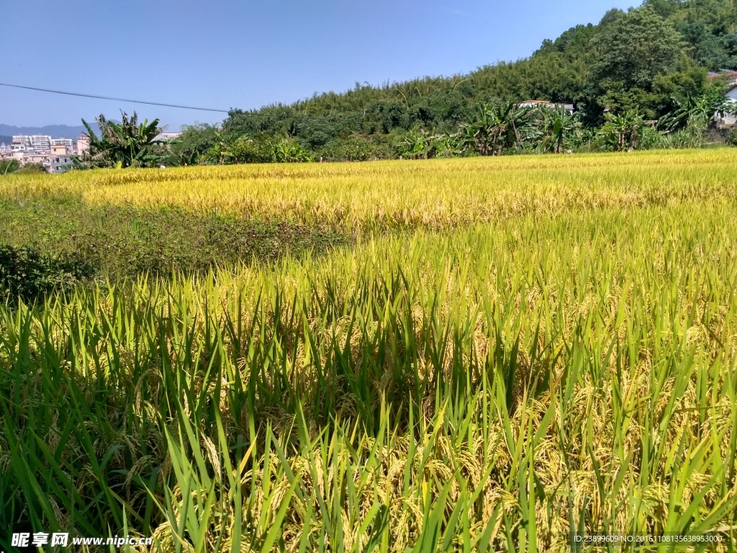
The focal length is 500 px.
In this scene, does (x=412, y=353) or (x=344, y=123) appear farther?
(x=344, y=123)

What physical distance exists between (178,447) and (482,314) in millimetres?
1217

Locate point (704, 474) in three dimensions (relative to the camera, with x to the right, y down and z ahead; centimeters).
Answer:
(62, 37, 91)

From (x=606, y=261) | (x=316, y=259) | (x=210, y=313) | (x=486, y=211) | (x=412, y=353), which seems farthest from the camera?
(x=486, y=211)

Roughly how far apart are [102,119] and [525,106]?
1640cm

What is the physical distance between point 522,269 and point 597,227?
4.19 feet

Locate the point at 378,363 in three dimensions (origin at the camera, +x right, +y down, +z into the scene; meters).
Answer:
(0.03, 0.24, 1.38)

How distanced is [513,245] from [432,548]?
2.50 metres

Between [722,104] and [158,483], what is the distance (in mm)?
31299

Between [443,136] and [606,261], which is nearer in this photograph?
[606,261]

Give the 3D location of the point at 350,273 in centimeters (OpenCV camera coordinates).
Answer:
(-9, -2, 245)

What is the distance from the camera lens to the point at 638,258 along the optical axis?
92.5 inches

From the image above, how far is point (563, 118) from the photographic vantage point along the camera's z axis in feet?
72.1

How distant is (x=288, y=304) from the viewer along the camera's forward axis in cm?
189

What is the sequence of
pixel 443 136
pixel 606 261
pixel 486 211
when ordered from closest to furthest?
1. pixel 606 261
2. pixel 486 211
3. pixel 443 136

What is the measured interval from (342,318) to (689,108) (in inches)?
1104

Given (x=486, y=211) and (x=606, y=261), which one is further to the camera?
(x=486, y=211)

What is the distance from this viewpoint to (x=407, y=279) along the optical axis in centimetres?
226

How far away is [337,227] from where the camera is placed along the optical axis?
4859 millimetres

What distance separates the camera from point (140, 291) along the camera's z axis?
2.22m

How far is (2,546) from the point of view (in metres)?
0.83

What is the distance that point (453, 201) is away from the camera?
5.18m

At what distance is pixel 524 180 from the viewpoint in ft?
23.0
